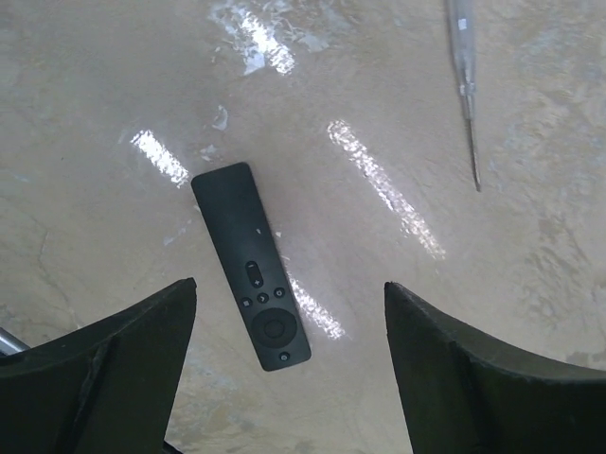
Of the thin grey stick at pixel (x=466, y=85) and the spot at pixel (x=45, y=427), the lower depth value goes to the spot at pixel (x=45, y=427).
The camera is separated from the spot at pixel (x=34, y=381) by 6.0 cm.
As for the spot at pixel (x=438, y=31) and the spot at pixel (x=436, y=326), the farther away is the spot at pixel (x=438, y=31).
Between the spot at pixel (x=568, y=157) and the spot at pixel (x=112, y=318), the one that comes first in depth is the spot at pixel (x=112, y=318).
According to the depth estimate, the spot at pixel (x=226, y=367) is 27.9 cm from the camera.
